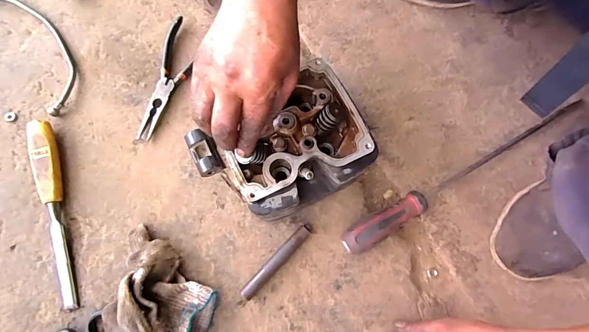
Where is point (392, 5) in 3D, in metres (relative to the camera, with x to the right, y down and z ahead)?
(0.153, -0.250, 0.533)

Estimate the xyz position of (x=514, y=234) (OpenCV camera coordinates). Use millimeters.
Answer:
(271, 84, 420)

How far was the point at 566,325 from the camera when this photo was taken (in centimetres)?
42.5

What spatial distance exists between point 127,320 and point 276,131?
0.255 m

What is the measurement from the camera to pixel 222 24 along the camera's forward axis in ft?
0.985

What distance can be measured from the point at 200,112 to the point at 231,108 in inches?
1.17

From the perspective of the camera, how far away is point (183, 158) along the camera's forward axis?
458 mm

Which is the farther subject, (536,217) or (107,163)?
(107,163)

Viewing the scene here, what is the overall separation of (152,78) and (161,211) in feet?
0.631

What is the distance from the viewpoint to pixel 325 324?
0.409 meters

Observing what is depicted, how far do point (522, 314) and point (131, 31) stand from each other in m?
0.658

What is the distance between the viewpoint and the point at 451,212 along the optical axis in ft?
1.474

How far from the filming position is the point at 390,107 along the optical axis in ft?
1.600

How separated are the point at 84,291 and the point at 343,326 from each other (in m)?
0.318

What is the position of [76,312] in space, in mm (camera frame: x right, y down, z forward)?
(-263, 176, 411)

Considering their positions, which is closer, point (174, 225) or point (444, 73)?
point (174, 225)

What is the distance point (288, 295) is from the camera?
41.7 centimetres

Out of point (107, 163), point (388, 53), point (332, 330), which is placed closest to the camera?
point (332, 330)

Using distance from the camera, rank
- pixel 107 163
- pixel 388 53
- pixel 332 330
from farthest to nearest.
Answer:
pixel 388 53, pixel 107 163, pixel 332 330

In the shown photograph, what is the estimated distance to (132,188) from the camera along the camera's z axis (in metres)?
0.451

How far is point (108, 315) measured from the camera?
1.239 feet

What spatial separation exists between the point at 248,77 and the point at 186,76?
0.239m

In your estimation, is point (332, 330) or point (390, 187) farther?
point (390, 187)
